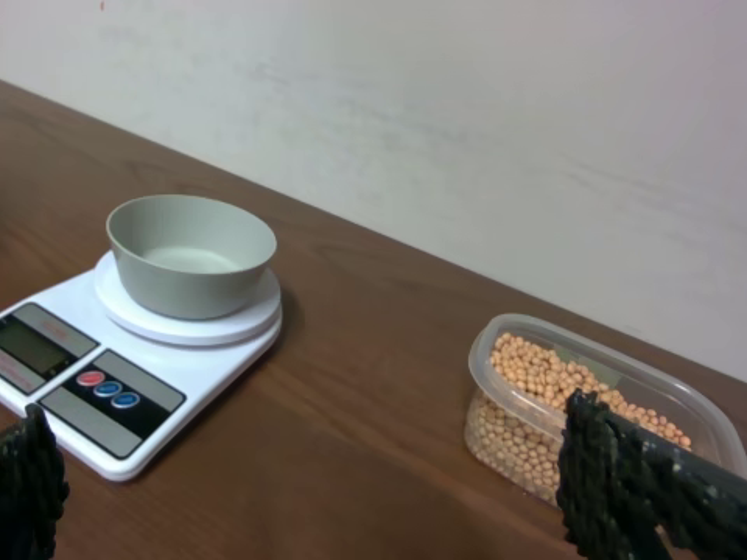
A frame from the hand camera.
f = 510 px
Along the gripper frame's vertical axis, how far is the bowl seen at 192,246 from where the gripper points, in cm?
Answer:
7.8 centimeters down
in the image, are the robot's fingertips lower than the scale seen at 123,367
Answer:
Yes
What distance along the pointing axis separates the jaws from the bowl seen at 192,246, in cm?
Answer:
Roughly 31.6 centimeters
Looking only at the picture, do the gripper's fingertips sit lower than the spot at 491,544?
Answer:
No
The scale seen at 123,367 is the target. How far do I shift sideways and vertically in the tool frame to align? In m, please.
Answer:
0.113 meters to the left, then 0.114 meters down
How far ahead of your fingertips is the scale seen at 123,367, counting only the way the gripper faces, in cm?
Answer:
Roughly 19.5 centimeters
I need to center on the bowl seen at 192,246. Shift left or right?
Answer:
Left
